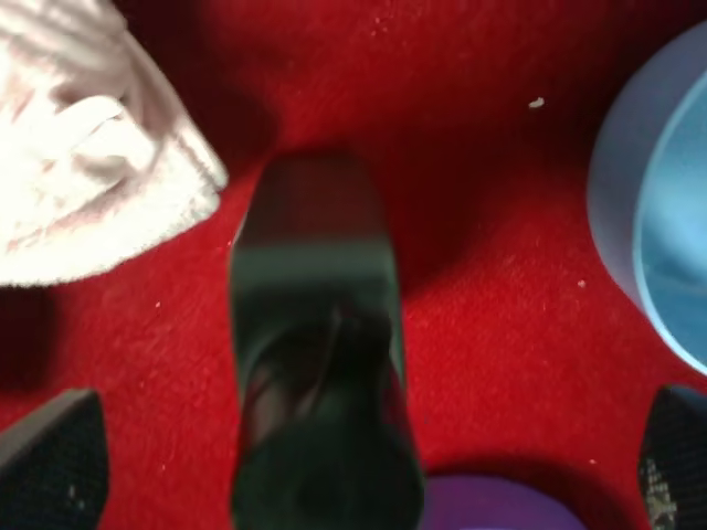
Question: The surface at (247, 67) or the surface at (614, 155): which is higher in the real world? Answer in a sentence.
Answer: The surface at (614, 155) is higher.

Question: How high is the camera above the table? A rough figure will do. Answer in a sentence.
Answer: The camera is at 23 cm.

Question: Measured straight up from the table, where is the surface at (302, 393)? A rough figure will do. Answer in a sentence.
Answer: It's 13 cm up.

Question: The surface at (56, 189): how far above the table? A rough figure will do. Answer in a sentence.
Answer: Its height is 7 cm.

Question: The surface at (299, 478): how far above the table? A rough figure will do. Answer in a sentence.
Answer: It's 14 cm up.

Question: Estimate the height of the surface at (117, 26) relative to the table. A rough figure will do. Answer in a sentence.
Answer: It's 4 cm up.

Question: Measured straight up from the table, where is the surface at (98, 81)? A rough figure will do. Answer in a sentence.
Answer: Its height is 5 cm.

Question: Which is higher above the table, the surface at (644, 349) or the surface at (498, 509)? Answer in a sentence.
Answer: The surface at (498, 509) is higher.

